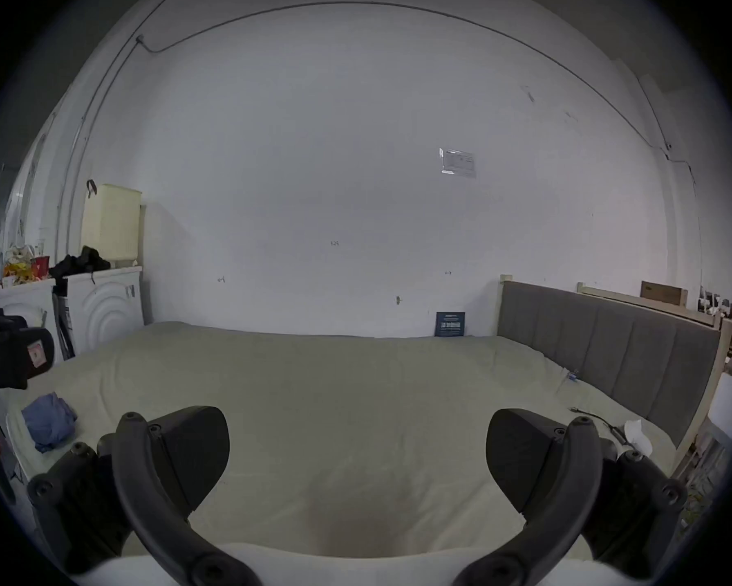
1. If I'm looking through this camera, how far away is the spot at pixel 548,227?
The spot at pixel 548,227 is at a depth of 47.3 inches.
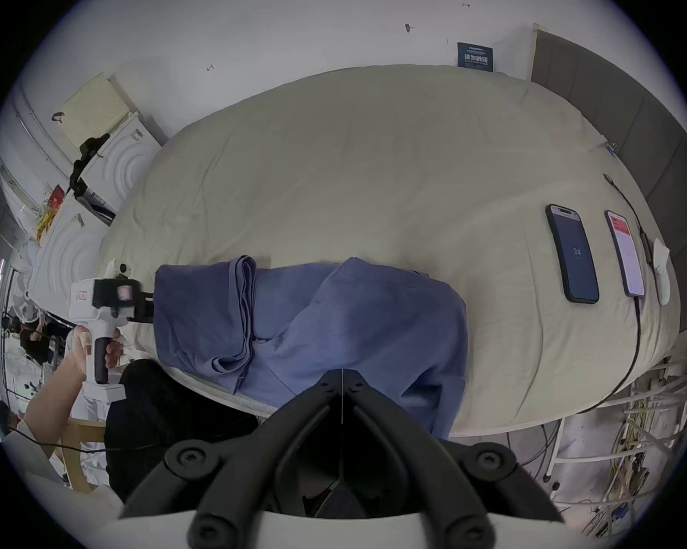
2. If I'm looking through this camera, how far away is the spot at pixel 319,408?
The spot at pixel 319,408 is at a depth of 2.8 inches.
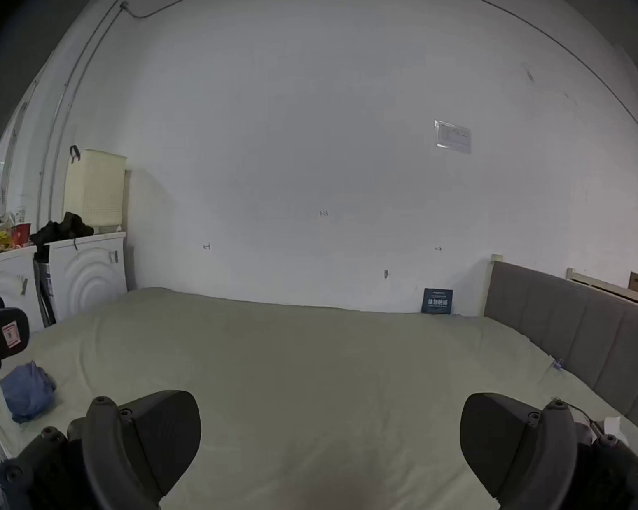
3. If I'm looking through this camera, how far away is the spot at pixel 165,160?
The spot at pixel 165,160 is at a depth of 47.6 inches.
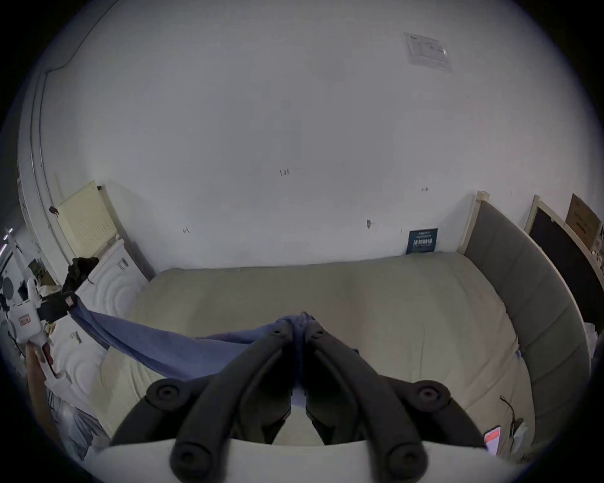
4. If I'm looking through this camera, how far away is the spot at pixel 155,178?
The spot at pixel 155,178 is at a depth of 28.6 inches.
